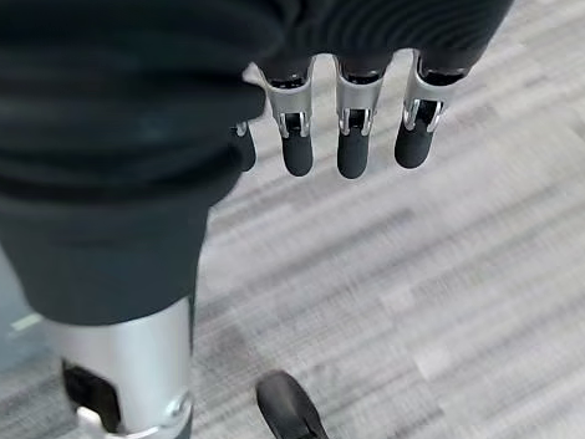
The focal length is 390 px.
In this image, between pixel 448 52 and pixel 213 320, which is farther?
pixel 213 320

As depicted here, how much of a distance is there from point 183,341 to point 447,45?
0.279 ft

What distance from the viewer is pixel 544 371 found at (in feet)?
1.80

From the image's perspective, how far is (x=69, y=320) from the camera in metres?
0.08

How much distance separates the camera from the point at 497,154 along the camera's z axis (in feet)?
2.14

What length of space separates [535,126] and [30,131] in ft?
2.51

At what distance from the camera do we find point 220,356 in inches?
22.31

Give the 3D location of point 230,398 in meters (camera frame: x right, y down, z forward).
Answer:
(-0.090, 0.259, 0.547)

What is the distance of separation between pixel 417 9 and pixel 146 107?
46 mm

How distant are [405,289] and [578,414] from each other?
1.001ft

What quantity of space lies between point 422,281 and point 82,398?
0.57m

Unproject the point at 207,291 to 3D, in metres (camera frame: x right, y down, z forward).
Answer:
(-0.131, 0.111, 0.597)

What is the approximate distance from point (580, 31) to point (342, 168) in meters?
0.76

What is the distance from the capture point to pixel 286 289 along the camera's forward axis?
1.957ft

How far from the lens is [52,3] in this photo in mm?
43

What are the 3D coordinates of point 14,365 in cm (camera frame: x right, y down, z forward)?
(-38.2, 20.1, 53.7)

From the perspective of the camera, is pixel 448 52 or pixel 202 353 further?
pixel 202 353

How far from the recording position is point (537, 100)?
0.68m

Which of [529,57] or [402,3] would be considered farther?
[529,57]

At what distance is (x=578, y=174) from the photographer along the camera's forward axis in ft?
2.08

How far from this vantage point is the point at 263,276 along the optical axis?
604 millimetres
